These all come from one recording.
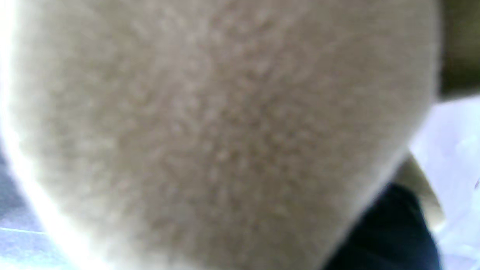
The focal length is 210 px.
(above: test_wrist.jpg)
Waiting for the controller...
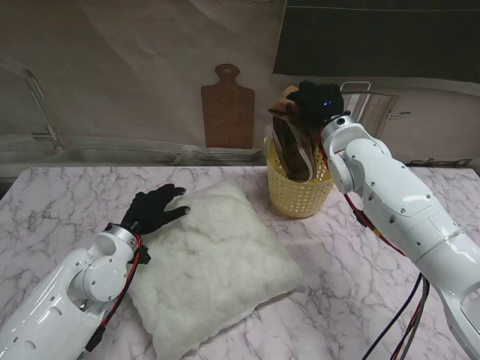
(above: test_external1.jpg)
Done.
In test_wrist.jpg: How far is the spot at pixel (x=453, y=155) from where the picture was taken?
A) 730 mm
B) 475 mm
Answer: B
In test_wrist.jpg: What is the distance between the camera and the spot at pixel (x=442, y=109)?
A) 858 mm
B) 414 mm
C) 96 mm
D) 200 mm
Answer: B
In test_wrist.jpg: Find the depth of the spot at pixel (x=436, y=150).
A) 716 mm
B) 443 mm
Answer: B
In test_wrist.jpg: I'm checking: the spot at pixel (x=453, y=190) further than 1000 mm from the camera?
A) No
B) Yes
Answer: A
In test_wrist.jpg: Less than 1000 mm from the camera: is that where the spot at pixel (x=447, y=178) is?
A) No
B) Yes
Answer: B
